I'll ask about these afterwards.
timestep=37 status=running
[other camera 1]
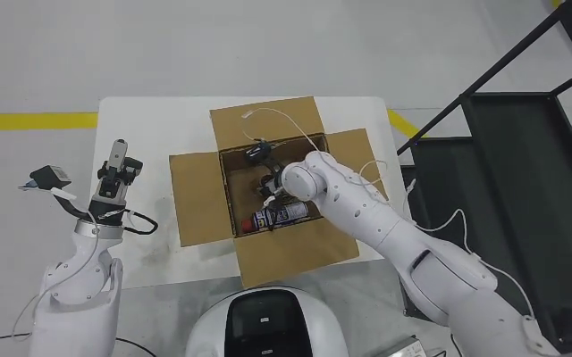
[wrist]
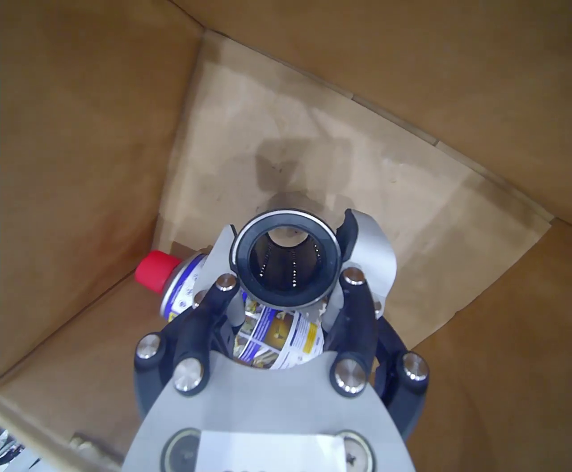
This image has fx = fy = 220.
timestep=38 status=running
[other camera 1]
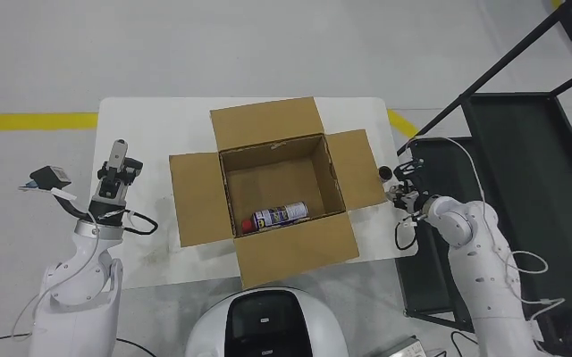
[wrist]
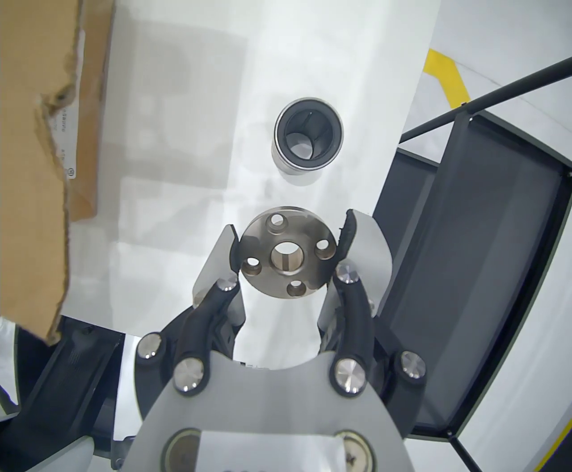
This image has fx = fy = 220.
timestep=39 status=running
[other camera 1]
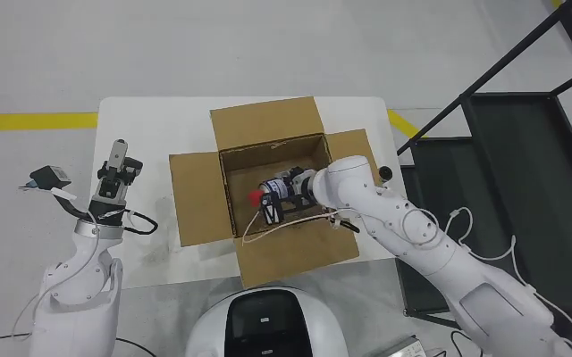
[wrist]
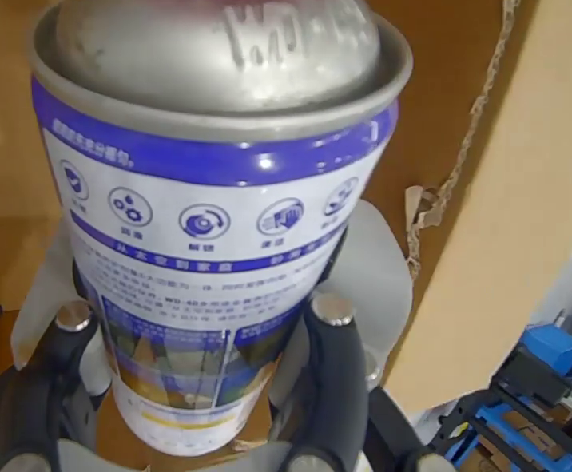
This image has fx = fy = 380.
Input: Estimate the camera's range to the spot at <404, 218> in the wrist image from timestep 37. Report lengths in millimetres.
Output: 161 mm
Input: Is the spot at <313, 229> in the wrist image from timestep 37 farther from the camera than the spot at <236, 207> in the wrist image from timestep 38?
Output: no
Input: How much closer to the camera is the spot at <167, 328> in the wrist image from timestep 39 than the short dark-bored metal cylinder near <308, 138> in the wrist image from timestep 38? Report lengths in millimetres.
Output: 134 mm
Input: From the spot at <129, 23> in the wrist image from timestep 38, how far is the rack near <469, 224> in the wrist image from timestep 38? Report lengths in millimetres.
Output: 670 mm
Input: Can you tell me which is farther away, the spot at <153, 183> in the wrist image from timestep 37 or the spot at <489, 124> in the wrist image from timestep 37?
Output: the spot at <153, 183> in the wrist image from timestep 37
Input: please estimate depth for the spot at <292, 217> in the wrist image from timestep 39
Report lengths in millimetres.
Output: 66 mm
